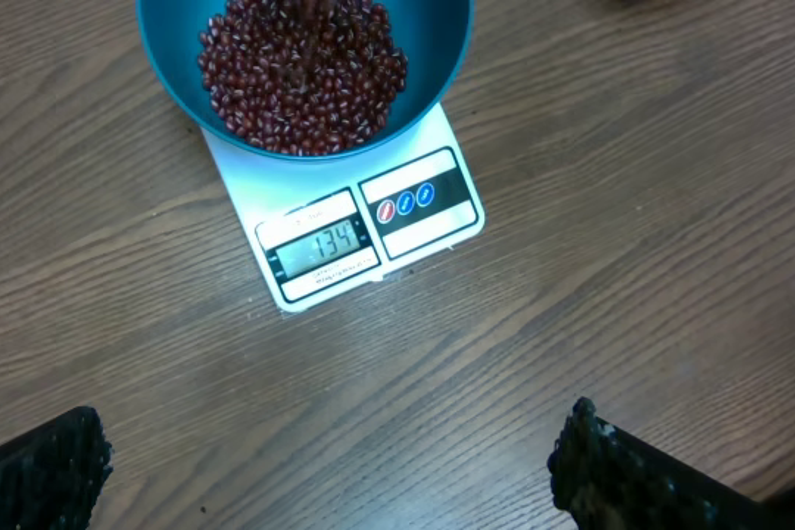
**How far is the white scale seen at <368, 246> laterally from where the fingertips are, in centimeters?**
Right by 1.9 centimeters

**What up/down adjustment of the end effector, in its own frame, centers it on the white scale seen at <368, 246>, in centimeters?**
Down by 5.6 centimeters

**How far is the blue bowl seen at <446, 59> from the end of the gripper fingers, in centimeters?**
22.9 centimeters

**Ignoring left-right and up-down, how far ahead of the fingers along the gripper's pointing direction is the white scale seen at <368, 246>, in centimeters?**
22.1 centimeters

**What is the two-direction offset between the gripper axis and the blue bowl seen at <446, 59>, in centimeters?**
Right by 5.9 centimeters and up by 5.9 centimeters

